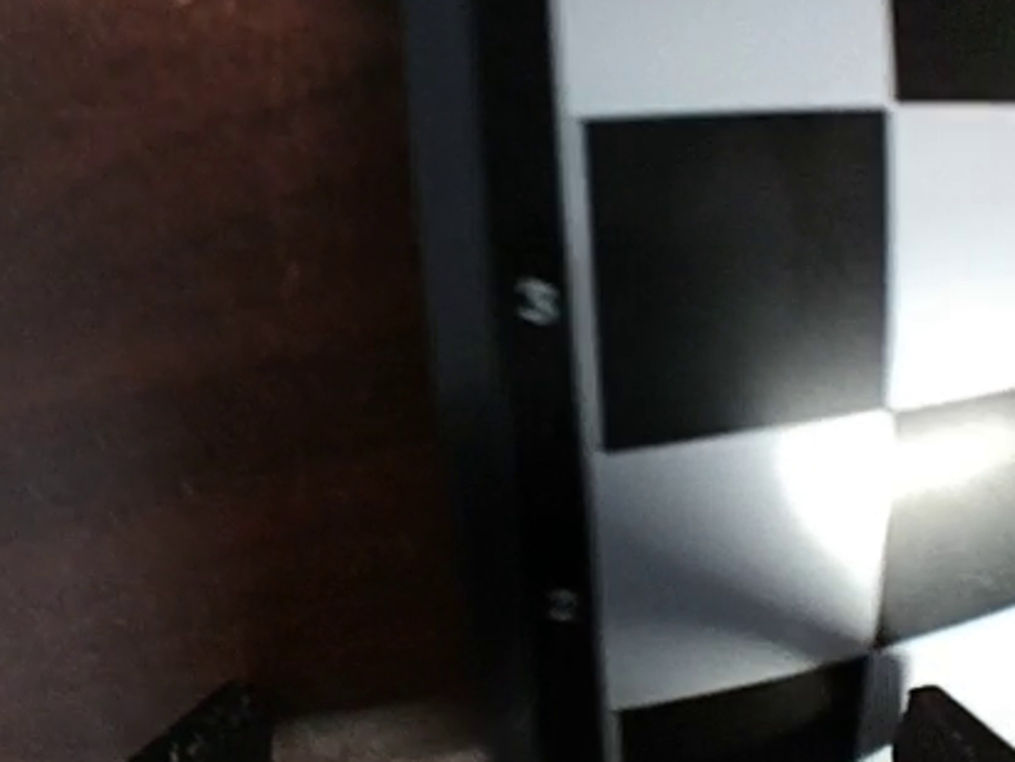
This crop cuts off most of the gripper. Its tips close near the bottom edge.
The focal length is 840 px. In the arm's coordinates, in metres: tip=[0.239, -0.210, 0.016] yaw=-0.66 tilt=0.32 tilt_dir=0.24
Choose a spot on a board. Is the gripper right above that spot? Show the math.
Board: at (926, 259)
Spot straight below the gripper: (579, 726)
Gap right in the picture ≈ 0.040 m
Gap up in the picture ≈ 0.058 m
Picture right, in the arm's axes = (cos(yaw), sin(yaw)) = (cos(-0.66), sin(-0.66)) = (0.790, -0.613)
Picture up, in the arm's axes = (-sin(yaw), cos(yaw)) = (0.613, 0.790)
Move = gap right × picture right + gap up × picture up = 0.040 × (0.790, -0.613) + 0.058 × (0.613, 0.790) = (0.067, 0.021) m
Goal = tip + move = (0.239, -0.210) + (0.067, 0.021) = (0.306, -0.189) m
Distance to move = √(0.067² + 0.021²) = 0.070 m
Lined up (within 0.02 m)? 0.070 ≥ 0.02, so no
